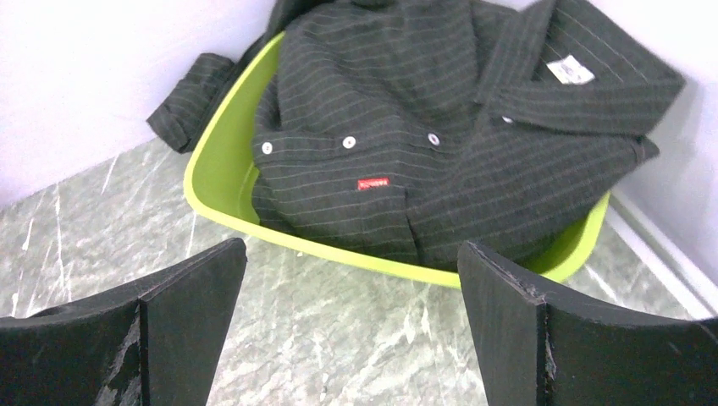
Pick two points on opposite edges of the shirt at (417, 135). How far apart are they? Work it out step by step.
Physical size ≈ 32.3 cm
Endpoints: (254, 135), (645, 135)
Size in the image = 645 - 254 = 391 px
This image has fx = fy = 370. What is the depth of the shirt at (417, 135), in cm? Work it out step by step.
Depth = focal length · physical size / size in the image = 370 · 32.3 / 391 = 30.6 cm
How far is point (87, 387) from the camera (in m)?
0.066
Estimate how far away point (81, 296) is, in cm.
40.0
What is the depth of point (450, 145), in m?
0.330
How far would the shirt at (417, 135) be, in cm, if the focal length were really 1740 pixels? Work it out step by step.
Depth = focal length · physical size / size in the image = 1740 · 32.3 / 391 = 143.7 cm
